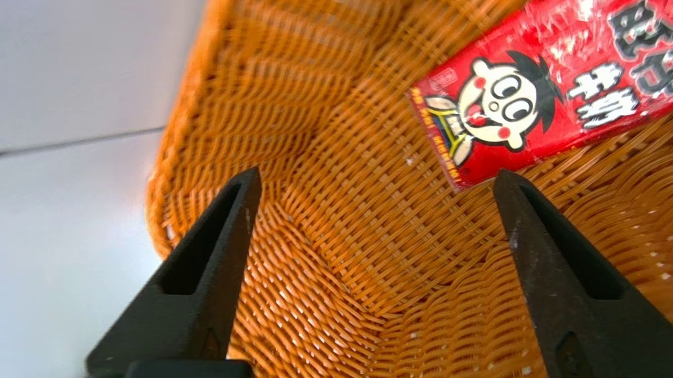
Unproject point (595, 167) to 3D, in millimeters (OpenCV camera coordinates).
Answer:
(110, -9, 156)

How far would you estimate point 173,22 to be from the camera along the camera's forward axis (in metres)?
0.164

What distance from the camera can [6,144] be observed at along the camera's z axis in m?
0.153

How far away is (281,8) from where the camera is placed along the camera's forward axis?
0.167 metres

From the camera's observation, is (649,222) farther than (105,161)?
No

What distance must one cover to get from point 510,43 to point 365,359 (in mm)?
190

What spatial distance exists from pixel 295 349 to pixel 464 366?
0.109 metres

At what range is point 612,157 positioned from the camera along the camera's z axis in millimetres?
152

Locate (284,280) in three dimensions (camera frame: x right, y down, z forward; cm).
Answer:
(-3.5, 6.2, 25.1)

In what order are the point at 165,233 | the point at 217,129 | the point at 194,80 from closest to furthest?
the point at 194,80 → the point at 217,129 → the point at 165,233

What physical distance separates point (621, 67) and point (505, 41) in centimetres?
4.3

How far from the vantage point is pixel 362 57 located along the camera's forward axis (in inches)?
8.14

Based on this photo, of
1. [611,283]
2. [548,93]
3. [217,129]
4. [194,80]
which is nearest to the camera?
[611,283]

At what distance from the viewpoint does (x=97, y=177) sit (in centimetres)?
20.0

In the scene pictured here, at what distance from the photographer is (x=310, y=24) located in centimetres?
17.9

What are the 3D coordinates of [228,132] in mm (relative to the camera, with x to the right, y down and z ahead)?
(-60, -31, 209)

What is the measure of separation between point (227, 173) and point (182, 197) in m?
0.031

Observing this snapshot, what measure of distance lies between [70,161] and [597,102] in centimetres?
23.3

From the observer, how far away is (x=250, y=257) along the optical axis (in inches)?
9.89

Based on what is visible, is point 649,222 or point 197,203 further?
point 197,203

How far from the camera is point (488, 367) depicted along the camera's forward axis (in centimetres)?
14.7

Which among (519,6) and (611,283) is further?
(519,6)

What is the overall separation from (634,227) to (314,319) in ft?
0.588
